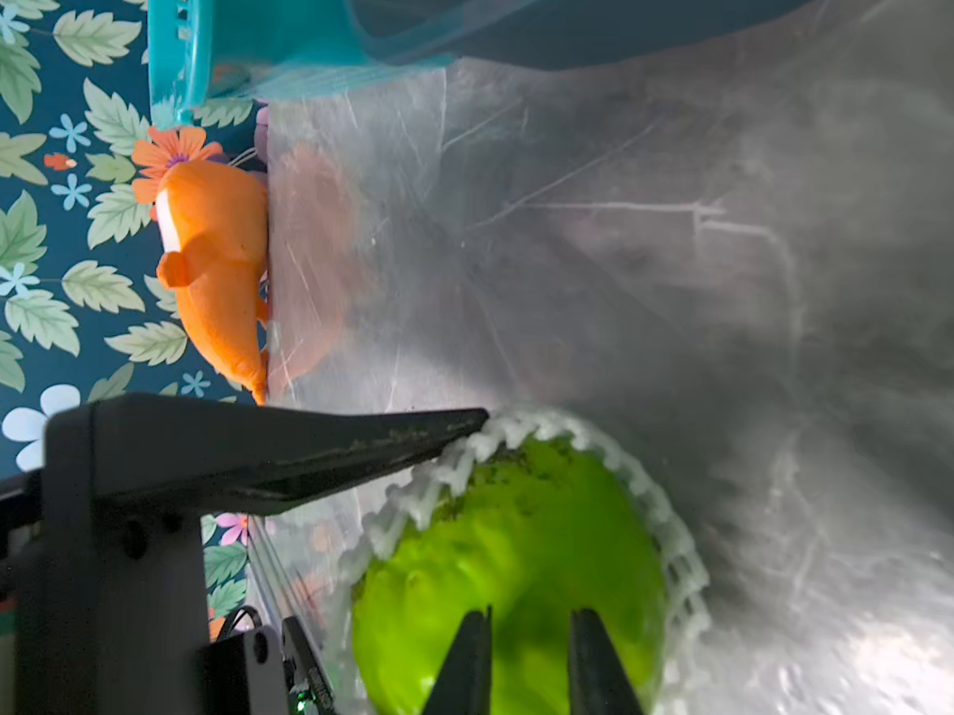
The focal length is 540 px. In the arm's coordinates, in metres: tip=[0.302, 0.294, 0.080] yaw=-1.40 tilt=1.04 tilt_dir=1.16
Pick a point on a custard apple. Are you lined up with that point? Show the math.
Custard apple: pixel (519, 553)
Going straight down, the gripper lands at: (753, 554)
Offset right in the image ~ -0.016 m
Offset up in the image ~ 0.007 m
Image right, in the arm's axes = (cos(yaw), sin(yaw)) = (cos(-1.40), sin(-1.40)) = (0.170, -0.985)
Image up, in the arm's axes = (-sin(yaw), cos(yaw)) = (0.985, 0.170)
Move = offset right * image right + offset up * image up = -0.016 * (0.170, -0.985) + 0.007 * (0.985, 0.170) = (0.004, 0.017) m
Goal = tip + move = (0.302, 0.294) + (0.004, 0.017) = (0.306, 0.311) m
Length of the move = sqrt(0.004**2 + 0.017**2) = 0.017 m
Lined up (within 0.02 m)? 0.017 < 0.02, so yes
